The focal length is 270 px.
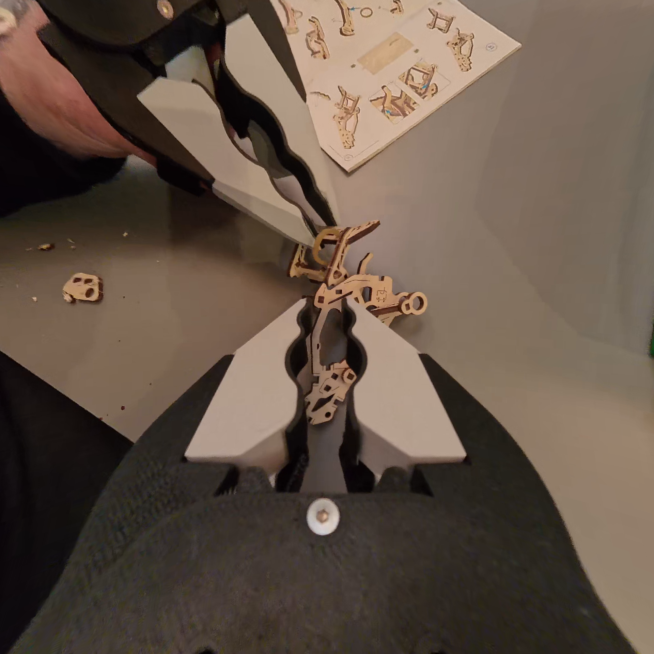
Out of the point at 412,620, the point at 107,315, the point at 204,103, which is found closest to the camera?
the point at 412,620

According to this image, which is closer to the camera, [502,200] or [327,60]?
[502,200]

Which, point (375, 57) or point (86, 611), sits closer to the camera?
point (86, 611)

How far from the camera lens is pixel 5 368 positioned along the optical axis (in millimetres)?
204

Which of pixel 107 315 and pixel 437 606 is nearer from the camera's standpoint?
pixel 437 606

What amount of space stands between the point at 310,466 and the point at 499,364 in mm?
123

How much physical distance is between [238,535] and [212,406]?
35 mm

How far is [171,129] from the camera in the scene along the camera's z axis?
0.396ft

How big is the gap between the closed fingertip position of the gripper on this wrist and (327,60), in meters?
0.22

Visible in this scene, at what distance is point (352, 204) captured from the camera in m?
0.20

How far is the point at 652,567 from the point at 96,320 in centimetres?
34.9

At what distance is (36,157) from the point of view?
195mm

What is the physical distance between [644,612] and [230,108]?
0.32 metres

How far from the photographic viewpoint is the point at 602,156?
178 mm

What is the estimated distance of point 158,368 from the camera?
0.613 ft

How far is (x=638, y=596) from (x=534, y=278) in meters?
0.16

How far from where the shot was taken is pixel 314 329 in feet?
0.51

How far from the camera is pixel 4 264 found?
22.7cm

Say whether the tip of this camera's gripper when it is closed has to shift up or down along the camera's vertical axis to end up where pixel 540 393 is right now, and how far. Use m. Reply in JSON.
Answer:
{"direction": "down", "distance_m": 0.051}

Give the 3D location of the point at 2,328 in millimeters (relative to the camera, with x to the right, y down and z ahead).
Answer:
(-251, 1, 212)

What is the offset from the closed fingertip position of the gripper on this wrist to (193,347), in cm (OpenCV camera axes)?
(-9.1, 2.9, 3.5)

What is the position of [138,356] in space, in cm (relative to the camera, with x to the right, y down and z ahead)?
(-13.1, 2.0, 19.1)

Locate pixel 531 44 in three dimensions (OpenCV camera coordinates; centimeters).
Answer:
(15.4, -21.2, 20.6)

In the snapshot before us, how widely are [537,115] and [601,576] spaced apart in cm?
27.2

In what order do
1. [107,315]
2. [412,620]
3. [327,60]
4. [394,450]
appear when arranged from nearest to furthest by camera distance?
[412,620]
[394,450]
[107,315]
[327,60]

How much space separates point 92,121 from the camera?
0.15 meters

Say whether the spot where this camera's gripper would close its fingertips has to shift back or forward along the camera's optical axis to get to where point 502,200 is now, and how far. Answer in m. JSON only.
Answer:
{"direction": "forward", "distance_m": 0.028}
